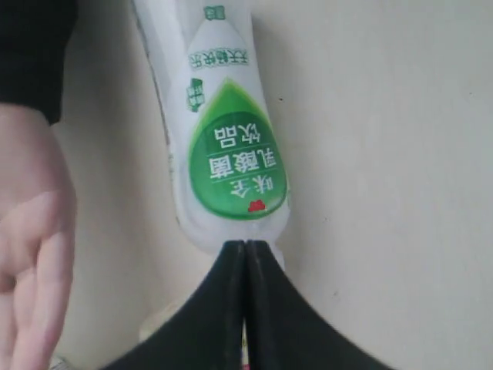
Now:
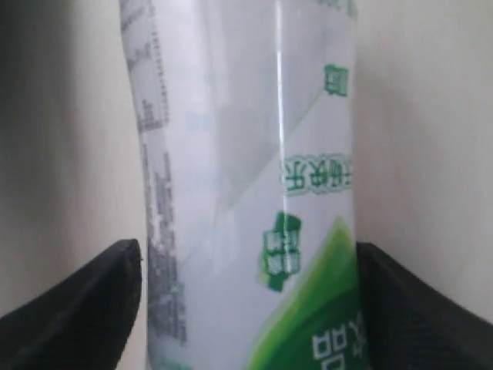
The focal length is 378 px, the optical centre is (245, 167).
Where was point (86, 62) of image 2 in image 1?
[135, 19]
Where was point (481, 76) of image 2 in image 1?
[373, 13]
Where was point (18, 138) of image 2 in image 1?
[89, 73]
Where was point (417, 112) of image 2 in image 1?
[340, 35]
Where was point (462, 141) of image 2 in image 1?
[364, 50]
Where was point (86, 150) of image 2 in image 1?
[138, 77]
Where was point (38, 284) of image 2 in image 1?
[110, 168]
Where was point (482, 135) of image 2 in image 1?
[374, 45]
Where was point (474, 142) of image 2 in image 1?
[370, 50]
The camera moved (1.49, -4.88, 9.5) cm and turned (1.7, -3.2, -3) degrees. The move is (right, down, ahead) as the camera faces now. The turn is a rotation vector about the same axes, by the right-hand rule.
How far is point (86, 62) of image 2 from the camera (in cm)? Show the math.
Same point in image 1: (135, 19)
Lens distortion: small
Corrected for the turn = (135, 19) rotated by (-1.7, 3.2, 3) degrees = (166, 29)
Parallax in x = 166 - 86 = 80 px
Pixels from centre = 166 - 245 = -79 px
Depth = (focal length · move right - pixels from centre · move ahead) / parallax = (378 · 1.49 - (-79) · 9.5) / 80 = (563.22 - (-750.5)) / 80 = 1313.72 / 80 = 16.4 cm
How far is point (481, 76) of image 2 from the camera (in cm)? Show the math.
Same point in image 1: (373, 13)
Lens distortion: small
Corrected for the turn = (373, 13) rotated by (-1.7, 3.2, 3) degrees = (403, 30)
Parallax in x = 403 - 481 = -78 px
Pixels from centre = 403 - 245 = 158 px
Depth = (focal length · move right - pixels from centre · move ahead) / parallax = (378 · 1.49 - 158 · 9.5) / (-78) = (563.22 - 1501) / (-78) = -937.78 / (-78) = 12.0 cm
